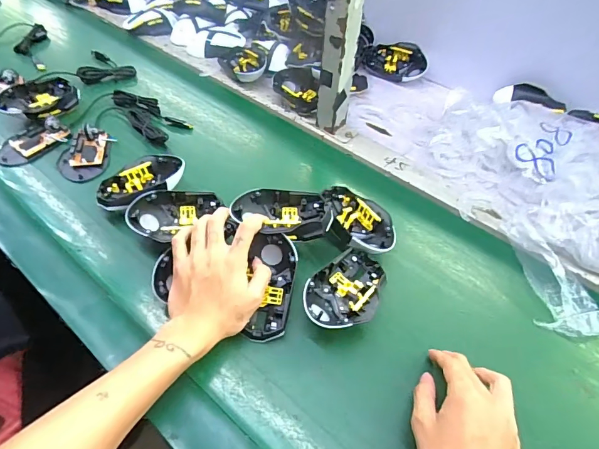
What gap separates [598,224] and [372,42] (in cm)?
51.1

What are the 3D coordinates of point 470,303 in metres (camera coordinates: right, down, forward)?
(0.204, 0.095, 0.483)

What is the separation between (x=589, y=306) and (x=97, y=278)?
1.910 ft

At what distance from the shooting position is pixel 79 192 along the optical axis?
56.2 cm

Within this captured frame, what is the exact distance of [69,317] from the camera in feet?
1.442

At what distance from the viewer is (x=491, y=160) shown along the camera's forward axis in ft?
1.988

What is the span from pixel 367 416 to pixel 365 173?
0.351 meters

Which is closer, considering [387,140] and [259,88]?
[387,140]

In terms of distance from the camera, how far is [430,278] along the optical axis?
0.503m

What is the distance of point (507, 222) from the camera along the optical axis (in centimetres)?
55.1

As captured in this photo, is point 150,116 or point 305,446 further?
point 150,116

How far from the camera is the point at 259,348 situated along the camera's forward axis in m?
0.436

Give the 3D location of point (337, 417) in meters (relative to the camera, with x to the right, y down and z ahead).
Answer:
(0.038, 0.191, 0.395)

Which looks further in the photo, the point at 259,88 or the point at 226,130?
the point at 259,88

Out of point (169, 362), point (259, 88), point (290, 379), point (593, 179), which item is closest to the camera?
point (169, 362)

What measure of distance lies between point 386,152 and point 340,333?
0.320 metres

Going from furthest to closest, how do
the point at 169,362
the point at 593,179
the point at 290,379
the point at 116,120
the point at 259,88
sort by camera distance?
1. the point at 259,88
2. the point at 116,120
3. the point at 593,179
4. the point at 290,379
5. the point at 169,362

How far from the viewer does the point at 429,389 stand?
0.385 meters

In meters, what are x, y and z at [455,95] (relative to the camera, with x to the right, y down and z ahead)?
(0.274, -0.227, 0.710)

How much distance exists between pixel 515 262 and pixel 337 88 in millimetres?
345

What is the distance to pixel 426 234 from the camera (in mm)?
545

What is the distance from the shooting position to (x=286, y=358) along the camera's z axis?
1.414ft

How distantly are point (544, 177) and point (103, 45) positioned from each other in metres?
0.834
